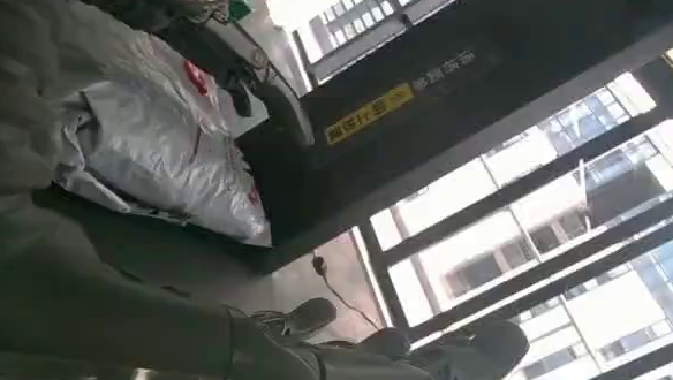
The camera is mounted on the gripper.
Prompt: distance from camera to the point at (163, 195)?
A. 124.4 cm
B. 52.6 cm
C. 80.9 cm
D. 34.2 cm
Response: D

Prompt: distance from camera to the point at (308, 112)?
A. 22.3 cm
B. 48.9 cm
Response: B

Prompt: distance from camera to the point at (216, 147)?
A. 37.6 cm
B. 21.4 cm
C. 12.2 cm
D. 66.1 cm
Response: A

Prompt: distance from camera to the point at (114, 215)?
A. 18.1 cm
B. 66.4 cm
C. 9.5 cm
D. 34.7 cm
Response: D

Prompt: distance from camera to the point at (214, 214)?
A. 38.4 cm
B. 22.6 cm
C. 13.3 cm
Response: A

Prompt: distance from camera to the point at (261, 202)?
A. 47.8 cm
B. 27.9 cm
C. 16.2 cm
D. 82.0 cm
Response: A

